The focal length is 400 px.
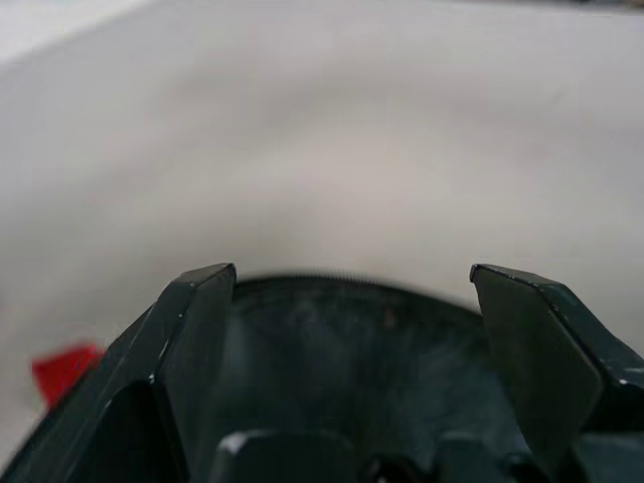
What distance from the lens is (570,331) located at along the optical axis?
66mm

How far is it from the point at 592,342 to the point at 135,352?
7.3cm

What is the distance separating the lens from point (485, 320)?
95 millimetres

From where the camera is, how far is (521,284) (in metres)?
0.079

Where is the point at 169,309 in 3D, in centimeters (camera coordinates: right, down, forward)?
(-2.7, 1.2, 6.9)

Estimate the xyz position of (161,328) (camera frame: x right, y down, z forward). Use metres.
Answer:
(-0.027, 0.014, 0.065)

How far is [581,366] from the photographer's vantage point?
63 millimetres

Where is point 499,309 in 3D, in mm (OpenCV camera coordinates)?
(40, 15, 89)

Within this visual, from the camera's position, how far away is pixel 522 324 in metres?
0.078

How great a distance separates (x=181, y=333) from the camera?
0.215 ft

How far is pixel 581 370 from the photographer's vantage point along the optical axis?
63 millimetres

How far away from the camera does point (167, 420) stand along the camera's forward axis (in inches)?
2.40

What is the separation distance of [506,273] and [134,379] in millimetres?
75

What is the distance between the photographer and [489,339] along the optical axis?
0.304 feet
